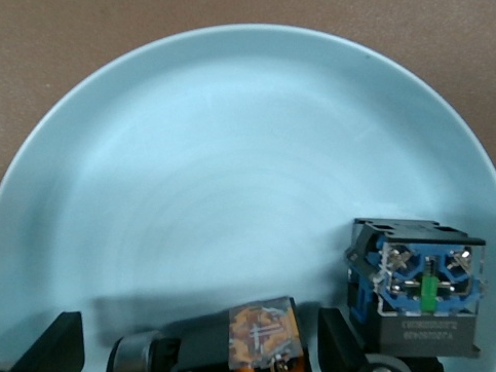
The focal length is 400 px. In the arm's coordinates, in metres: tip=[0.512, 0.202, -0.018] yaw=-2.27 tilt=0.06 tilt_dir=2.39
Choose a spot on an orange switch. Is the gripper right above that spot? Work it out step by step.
Orange switch: pixel (258, 347)
Going straight down, the gripper lands at: (203, 318)
Gap right in the picture ≈ 0.021 m
Gap up in the picture ≈ 0.011 m (measured parallel to the ground, though from here the point appears below the landing spot)
Picture right, in the arm's axes = (cos(yaw), sin(yaw)) = (cos(-2.27), sin(-2.27)) = (-0.644, -0.765)
Picture up, in the arm's axes = (-sin(yaw), cos(yaw)) = (0.765, -0.644)
Move = gap right × picture right + gap up × picture up = 0.021 × (-0.644, -0.765) + 0.011 × (0.765, -0.644) = (-0.005, -0.023) m
Target = tip + move = (0.512, 0.202) + (-0.005, -0.023) = (0.507, 0.179) m
Length of the move = √((-0.005)² + (-0.023)²) = 0.024 m
Lined up (within 0.02 m)? 0.024 ≥ 0.02, so no
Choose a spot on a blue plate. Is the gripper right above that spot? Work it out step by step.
Blue plate: pixel (203, 121)
Going straight down, the gripper lands at: (203, 318)
Gap right in the picture ≈ 0.003 m
Gap up in the picture ≈ 0.081 m
Picture right, in the arm's axes = (cos(yaw), sin(yaw)) = (cos(-2.27), sin(-2.27)) = (-0.644, -0.765)
Picture up, in the arm's axes = (-sin(yaw), cos(yaw)) = (0.765, -0.644)
Move = gap right × picture right + gap up × picture up = 0.003 × (-0.644, -0.765) + 0.081 × (0.765, -0.644) = (0.060, -0.054) m
Target = tip + move = (0.512, 0.202) + (0.060, -0.054) = (0.572, 0.148) m
Length of the move = √(0.060² + (-0.054)²) = 0.081 m
Lined up (within 0.02 m)? 0.081 ≥ 0.02, so no
